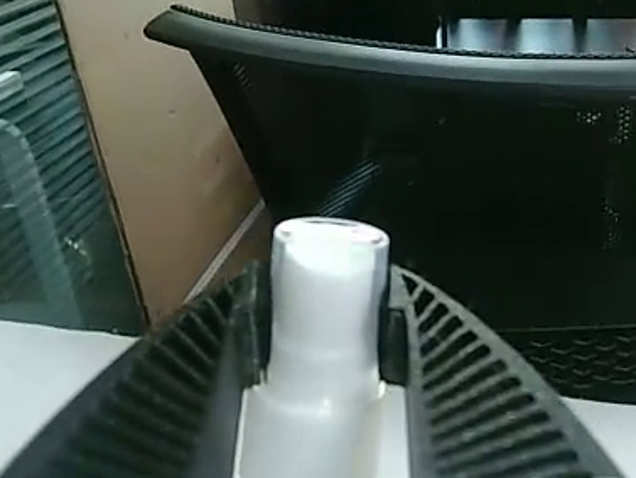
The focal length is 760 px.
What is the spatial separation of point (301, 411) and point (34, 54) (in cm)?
102.7

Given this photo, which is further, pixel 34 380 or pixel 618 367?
pixel 618 367

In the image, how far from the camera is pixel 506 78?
1.337 feet

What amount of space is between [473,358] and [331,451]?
0.131ft

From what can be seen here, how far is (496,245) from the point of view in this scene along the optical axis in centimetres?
59.1

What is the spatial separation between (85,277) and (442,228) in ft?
2.54

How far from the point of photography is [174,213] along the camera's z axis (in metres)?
1.33

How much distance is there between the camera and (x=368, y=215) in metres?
0.62

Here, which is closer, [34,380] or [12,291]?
[34,380]

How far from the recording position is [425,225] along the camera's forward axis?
23.79 inches

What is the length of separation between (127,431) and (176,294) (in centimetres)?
126.7

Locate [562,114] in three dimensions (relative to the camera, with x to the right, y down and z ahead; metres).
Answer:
(0.153, -0.078, 0.463)

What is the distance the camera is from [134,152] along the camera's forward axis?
1190 mm

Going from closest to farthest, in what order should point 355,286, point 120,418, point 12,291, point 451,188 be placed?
point 120,418
point 355,286
point 451,188
point 12,291

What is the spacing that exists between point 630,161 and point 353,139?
0.19 m

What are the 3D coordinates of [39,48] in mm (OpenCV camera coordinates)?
(-380, -262, 1052)

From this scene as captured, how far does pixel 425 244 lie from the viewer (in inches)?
24.47

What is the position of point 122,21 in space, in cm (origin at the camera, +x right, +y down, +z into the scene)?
(-28.9, -32.2, 112.5)

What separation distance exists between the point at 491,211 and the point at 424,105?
11.8 cm

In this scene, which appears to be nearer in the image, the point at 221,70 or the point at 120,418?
the point at 120,418

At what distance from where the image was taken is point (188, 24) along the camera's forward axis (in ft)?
1.67

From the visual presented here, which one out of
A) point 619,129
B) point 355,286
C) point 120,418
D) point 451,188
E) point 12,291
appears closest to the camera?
point 120,418

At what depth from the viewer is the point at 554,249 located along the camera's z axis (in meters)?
0.57
